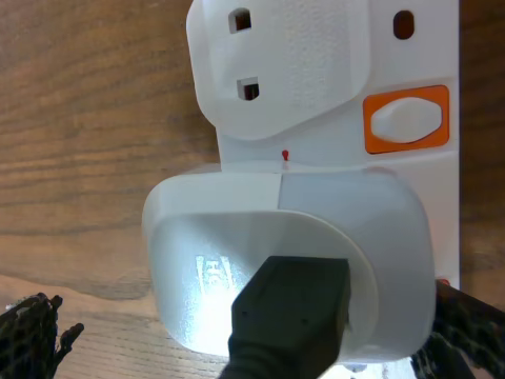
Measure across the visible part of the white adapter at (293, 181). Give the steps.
Actual span ≈ 7.8 cm
Edge pixels: (164, 181), (458, 181)
Span in pixels = 458 - 164 = 294 px
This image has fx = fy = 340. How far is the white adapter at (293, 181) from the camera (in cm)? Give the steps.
Depth = focal length × actual span / span in pixels = 340 × 7.8 / 294 = 9.0 cm
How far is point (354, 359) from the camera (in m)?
0.073
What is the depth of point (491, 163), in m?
0.102
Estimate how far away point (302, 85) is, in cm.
9.0
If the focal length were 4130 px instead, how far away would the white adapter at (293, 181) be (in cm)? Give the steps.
Depth = focal length × actual span / span in pixels = 4130 × 7.8 / 294 = 109.6 cm
